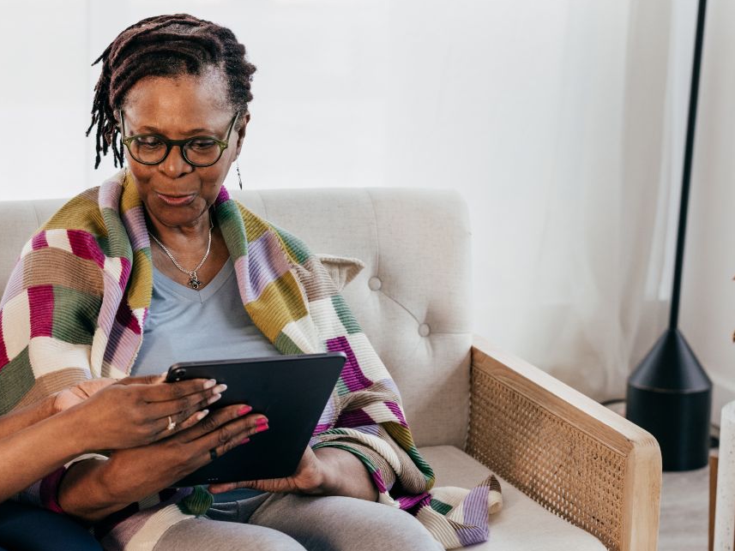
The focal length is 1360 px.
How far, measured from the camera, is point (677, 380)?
3194 millimetres

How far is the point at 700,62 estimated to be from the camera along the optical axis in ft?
10.6

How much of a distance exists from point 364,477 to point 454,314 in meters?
0.51

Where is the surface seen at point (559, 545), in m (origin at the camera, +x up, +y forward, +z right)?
(-0.37, 1.86, 0.26)

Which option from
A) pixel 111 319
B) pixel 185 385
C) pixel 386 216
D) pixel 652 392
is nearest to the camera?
pixel 185 385

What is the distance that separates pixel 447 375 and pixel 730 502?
54 cm

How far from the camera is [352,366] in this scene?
6.39ft

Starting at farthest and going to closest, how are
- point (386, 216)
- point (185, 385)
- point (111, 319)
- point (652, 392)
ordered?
point (652, 392) → point (386, 216) → point (111, 319) → point (185, 385)

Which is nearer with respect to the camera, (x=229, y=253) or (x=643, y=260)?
(x=229, y=253)

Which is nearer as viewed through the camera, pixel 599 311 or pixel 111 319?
pixel 111 319

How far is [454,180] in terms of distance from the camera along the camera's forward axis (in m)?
3.29

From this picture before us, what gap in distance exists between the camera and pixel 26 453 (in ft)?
4.62

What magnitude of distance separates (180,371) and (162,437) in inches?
4.7

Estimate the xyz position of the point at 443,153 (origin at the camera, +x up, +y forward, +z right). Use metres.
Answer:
(0.29, 3.26, 0.18)

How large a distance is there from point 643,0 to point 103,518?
84.7 inches

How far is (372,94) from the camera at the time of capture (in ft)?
10.4

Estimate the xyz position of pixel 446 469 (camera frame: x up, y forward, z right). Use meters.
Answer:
(-0.30, 2.13, 0.12)

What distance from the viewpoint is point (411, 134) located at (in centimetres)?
322

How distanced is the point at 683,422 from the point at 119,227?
1.80 metres

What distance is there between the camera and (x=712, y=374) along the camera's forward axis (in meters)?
3.59

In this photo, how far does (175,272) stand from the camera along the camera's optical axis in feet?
6.23

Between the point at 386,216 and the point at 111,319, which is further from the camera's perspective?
the point at 386,216

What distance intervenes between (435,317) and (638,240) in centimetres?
137
